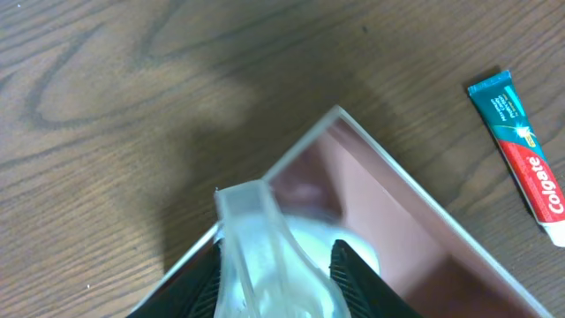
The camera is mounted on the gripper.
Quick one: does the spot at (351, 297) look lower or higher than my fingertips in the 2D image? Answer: lower
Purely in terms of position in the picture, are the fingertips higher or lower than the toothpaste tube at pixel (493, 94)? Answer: lower
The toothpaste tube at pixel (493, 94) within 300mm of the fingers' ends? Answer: yes
